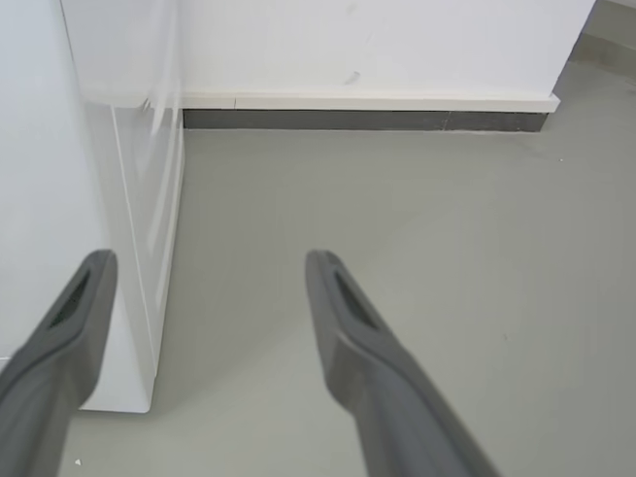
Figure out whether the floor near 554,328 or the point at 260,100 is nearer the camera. floor near 554,328
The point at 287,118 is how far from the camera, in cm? 92.7
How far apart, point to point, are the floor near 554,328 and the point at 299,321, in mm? 325
